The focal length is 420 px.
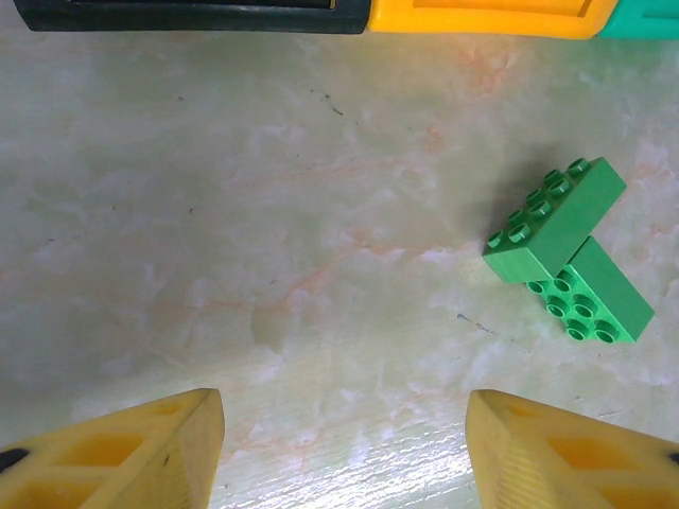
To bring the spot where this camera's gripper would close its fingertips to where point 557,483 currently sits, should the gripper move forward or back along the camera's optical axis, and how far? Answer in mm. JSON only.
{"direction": "back", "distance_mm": 39}

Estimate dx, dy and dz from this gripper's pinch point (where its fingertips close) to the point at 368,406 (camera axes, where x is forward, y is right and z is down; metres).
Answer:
(0.083, 0.011, 0.036)

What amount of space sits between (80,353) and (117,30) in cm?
11.7

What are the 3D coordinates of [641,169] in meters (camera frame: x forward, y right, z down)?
(0.238, 0.174, -0.049)

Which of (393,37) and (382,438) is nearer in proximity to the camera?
(382,438)

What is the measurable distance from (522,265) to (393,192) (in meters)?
0.07

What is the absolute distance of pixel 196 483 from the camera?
0.08 m

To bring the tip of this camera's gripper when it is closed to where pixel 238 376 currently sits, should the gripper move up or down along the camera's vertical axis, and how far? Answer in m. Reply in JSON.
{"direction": "down", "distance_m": 0.019}

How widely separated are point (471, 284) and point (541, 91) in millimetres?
116

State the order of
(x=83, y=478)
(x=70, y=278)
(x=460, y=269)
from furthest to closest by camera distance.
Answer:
(x=460, y=269), (x=70, y=278), (x=83, y=478)

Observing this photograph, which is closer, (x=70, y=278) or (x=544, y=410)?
(x=544, y=410)

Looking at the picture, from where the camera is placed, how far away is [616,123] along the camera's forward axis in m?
0.24

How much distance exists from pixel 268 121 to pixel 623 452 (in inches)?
6.50

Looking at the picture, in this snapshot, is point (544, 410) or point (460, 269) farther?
point (460, 269)

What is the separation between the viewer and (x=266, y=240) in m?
0.17

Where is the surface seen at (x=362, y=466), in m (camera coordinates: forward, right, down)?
(0.174, 0.010, 0.089)

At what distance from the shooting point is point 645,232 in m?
0.23

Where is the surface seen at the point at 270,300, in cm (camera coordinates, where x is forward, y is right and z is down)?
(17.3, -2.9, 1.9)

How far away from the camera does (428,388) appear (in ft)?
0.61

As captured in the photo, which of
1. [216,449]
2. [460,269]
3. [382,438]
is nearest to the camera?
[216,449]

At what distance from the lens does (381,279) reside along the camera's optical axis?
18.7cm

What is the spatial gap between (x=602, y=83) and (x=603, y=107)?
0.049 ft

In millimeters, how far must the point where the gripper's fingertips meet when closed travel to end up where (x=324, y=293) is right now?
85

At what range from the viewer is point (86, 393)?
15.0 cm

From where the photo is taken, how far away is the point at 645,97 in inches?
9.70

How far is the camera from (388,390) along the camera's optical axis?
0.595ft

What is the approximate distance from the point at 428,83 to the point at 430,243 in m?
0.08
